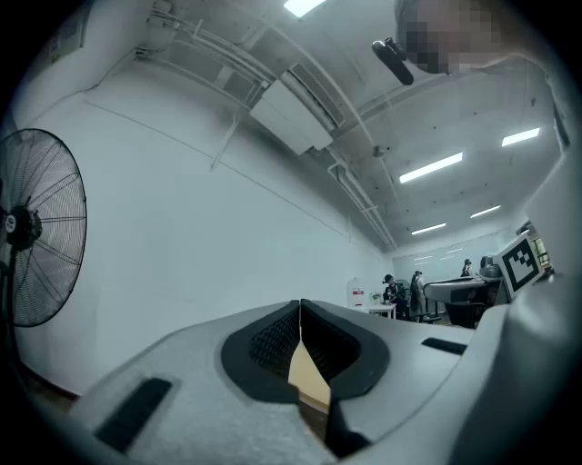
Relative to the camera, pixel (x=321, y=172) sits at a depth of 2.575 m.
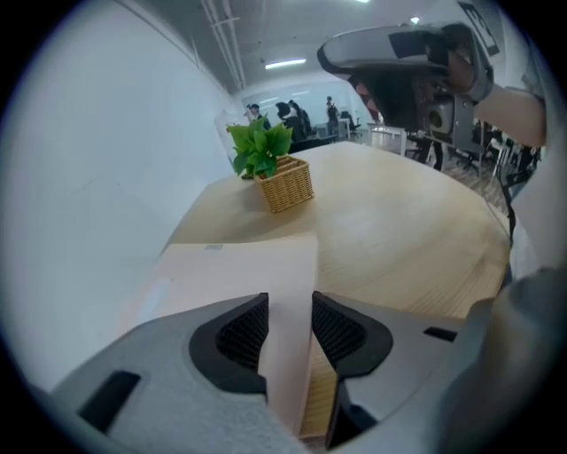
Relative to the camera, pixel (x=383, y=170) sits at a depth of 0.387 m.
